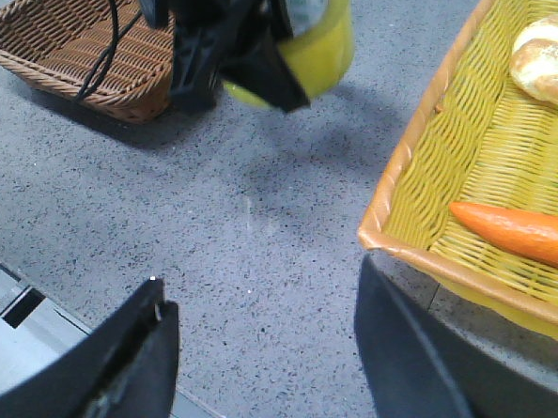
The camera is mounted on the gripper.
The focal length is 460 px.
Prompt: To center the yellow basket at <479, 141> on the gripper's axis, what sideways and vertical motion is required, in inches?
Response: 7.0 inches to the right and 1.2 inches down

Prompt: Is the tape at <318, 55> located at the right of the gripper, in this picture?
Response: yes

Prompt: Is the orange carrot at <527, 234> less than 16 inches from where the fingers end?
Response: yes

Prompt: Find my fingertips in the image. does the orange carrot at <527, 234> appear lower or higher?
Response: higher

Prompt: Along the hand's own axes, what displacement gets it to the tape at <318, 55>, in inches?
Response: 1.5 inches to the right, 1.6 inches up and 9.0 inches forward

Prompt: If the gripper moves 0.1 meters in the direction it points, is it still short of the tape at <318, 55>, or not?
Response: yes

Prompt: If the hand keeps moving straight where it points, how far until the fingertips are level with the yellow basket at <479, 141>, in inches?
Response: about 10.7 inches

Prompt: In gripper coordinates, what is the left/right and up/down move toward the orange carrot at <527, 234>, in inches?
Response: 6.6 inches to the right and 2.5 inches down

